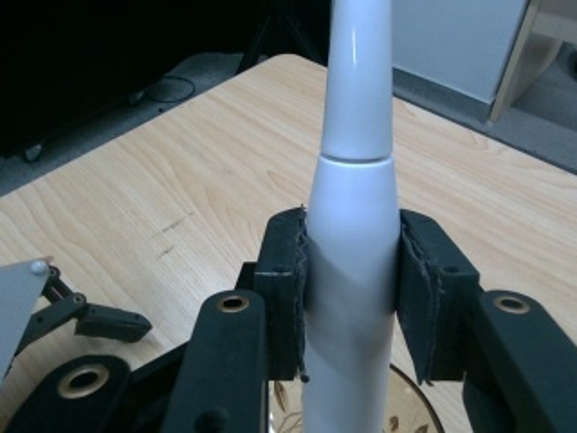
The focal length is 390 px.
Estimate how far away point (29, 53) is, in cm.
113.9
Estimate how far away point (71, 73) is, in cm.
125.3
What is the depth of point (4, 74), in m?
1.12
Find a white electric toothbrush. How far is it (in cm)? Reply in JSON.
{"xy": [354, 219], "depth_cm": 8.4}
